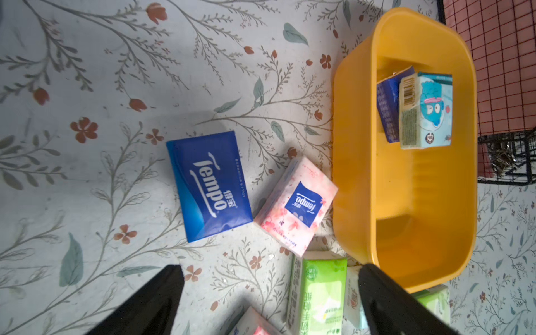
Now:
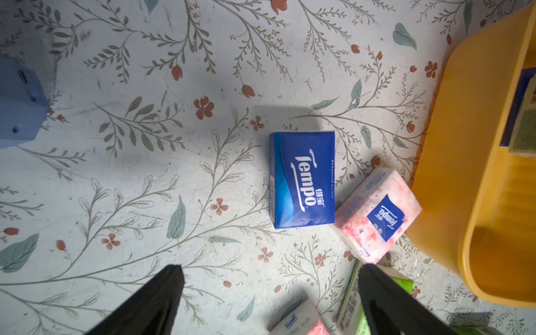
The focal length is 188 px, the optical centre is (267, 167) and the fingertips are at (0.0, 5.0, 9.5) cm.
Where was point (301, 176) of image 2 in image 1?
[204, 181]
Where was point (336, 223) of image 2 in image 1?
[257, 221]
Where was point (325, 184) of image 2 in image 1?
[233, 184]
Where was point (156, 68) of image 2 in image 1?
[10, 94]
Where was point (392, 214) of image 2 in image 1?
[309, 199]
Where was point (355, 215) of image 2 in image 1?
[273, 208]
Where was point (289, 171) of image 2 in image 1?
[189, 179]
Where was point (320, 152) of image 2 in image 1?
[222, 154]
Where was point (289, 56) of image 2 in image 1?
[179, 64]
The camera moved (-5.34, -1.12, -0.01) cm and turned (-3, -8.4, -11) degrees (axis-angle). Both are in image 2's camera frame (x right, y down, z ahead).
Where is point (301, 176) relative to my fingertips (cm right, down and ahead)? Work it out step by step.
Same point in image 1: (204, 181)
Lens distortion: small
Without the rotation = (204, 181) rotated by (3, 8.4, 11) degrees = (233, 162)
Disparity in x = 233 - 301 = -68 px
Pixels from centre = 233 - 267 = -34 px
Depth = (focal length · move right - pixels from centre · move ahead) / disparity = (188 · (-5.34) - (-34) · (-0.01)) / (-68) = (-1003.92 - 0.34) / (-68) = -1004.26 / (-68) = 14.8 cm
Right of the camera = (x - centre x) · depth / focal length = (301 - 267) · 14.8 / 188 = 2.7 cm
Down from the camera = (y - centre y) · depth / focal length = (176 - 167) · 14.8 / 188 = 0.7 cm
From the fingertips = (right, down, depth) - fingertips = (2.7, 0.7, 14.8) - (0.0, 5.0, 9.5) = (2.7, -4.3, 5.3) cm
Is that point where the fingertips would close? no
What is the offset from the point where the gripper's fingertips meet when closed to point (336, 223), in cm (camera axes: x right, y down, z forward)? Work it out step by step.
Same point in image 1: (257, 221)
Lens distortion: small
Without the rotation = (257, 221) rotated by (3, 8.4, 11) degrees = (275, 210)
Disparity in x = 275 - 336 = -61 px
Pixels from centre = 275 - 267 = 8 px
Depth = (focal length · move right - pixels from centre · move ahead) / disparity = (188 · (-5.34) - 8 · (-0.01)) / (-61) = (-1003.92 - (-0.08)) / (-61) = -1003.84 / (-61) = 16.5 cm
Right of the camera ≈ 6.0 cm
Down from the camera ≈ 4.6 cm
From the fingertips = (right, down, depth) - fingertips = (6.0, 4.6, 16.5) - (0.0, 5.0, 9.5) = (6.0, -0.4, 7.0) cm
Is that point where the fingertips would close? no
